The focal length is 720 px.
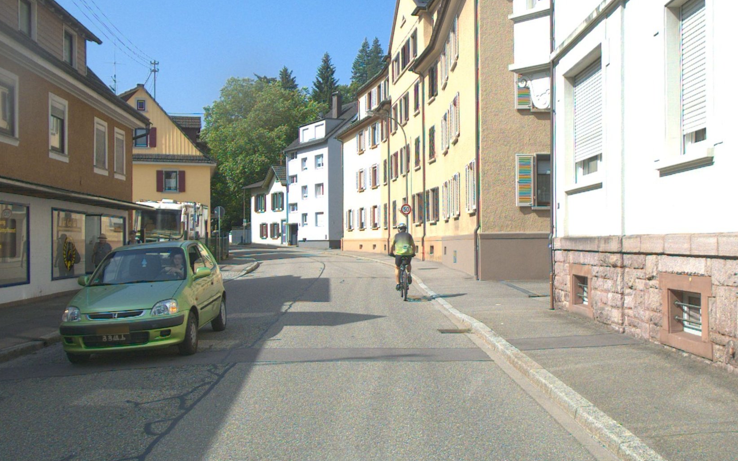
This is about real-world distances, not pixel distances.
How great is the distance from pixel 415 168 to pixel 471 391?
107 feet

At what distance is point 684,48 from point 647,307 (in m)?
3.01

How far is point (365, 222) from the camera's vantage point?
55.0 metres

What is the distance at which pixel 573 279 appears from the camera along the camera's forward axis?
1221 cm

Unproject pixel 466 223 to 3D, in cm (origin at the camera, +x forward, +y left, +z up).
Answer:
(2579, -348, 23)

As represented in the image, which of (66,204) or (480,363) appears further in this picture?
(66,204)

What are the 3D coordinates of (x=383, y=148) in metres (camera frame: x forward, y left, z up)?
(50.00, -1.03, 5.43)

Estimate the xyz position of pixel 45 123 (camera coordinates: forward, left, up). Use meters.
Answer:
(17.41, 7.76, 2.45)

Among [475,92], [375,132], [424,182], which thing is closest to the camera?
[475,92]

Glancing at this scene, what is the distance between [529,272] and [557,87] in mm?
9675

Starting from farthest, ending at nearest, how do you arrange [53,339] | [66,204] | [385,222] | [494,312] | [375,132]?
1. [375,132]
2. [385,222]
3. [66,204]
4. [494,312]
5. [53,339]

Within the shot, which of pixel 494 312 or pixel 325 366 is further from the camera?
pixel 494 312

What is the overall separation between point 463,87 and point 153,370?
19.6m

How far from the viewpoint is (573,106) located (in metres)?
12.8

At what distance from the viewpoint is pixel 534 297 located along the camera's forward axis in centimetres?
1729

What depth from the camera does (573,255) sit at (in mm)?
12183

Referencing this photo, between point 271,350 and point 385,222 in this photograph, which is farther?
point 385,222

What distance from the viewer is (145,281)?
995 centimetres

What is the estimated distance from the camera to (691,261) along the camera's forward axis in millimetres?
7811

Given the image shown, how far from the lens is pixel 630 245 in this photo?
31.4ft

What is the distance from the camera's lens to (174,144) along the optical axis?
153 ft

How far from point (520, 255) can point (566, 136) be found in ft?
31.6

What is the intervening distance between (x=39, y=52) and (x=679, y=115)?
13.2 meters
